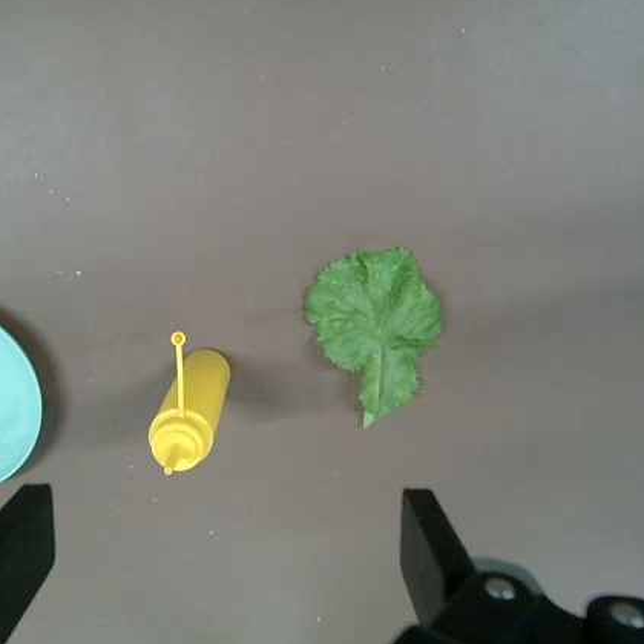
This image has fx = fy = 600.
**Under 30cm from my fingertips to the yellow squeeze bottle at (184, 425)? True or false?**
True

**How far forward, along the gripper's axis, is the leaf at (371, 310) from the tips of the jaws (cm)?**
Still 38.0cm.

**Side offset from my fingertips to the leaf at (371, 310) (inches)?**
4.2in to the right, roughly.

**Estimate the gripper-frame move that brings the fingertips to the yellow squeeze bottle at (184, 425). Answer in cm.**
It's 3.0cm to the left, 2.2cm down and 12.2cm forward in the gripper's frame.

